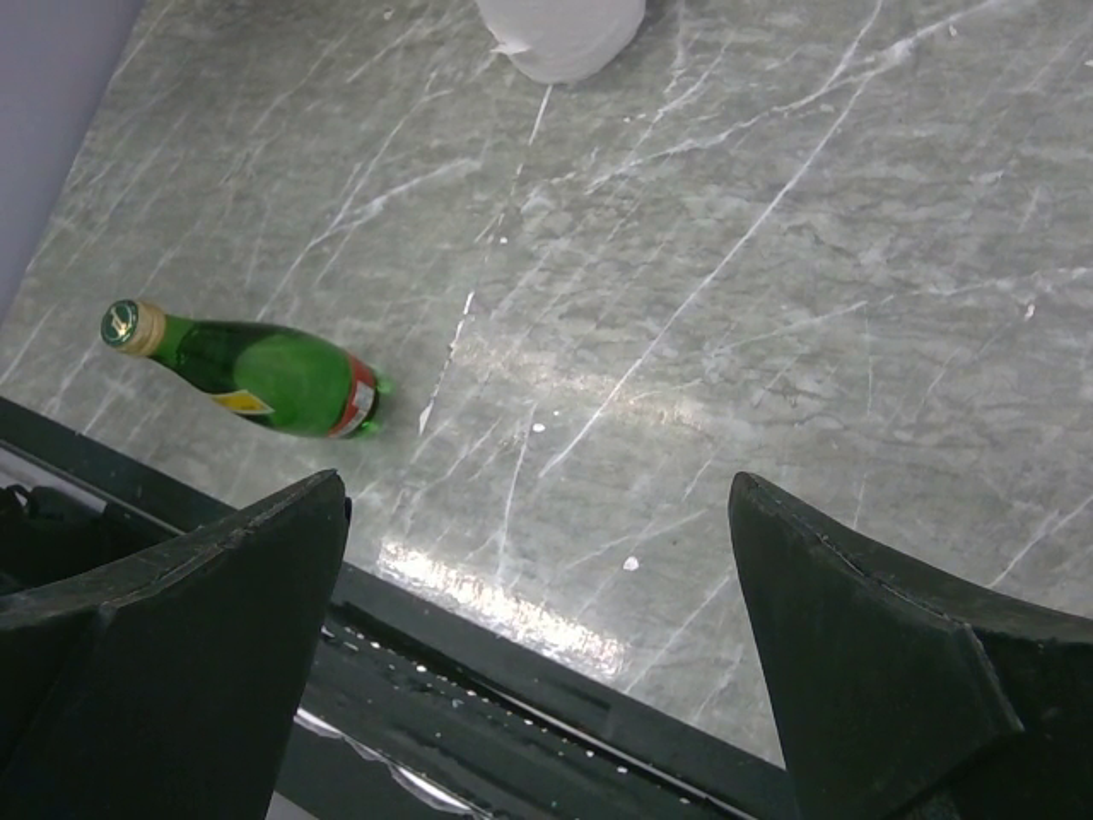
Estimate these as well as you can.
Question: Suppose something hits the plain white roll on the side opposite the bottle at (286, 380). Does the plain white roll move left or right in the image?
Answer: left

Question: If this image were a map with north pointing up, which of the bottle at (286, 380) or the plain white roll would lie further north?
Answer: the plain white roll

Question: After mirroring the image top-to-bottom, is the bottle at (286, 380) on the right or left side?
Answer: left

